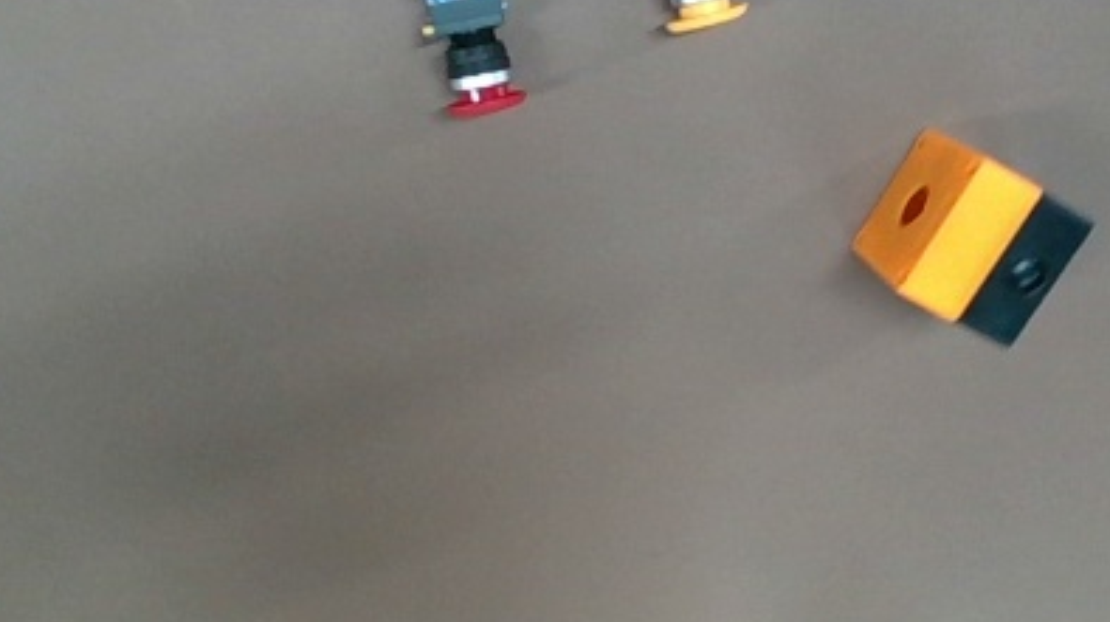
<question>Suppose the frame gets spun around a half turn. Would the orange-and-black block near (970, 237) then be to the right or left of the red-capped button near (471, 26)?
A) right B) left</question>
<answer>B)</answer>
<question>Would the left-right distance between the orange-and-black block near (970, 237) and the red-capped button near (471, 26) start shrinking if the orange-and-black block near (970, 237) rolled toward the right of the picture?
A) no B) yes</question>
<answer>A)</answer>
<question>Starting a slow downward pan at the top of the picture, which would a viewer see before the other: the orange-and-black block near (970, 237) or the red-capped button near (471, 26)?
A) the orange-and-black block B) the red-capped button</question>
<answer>B)</answer>
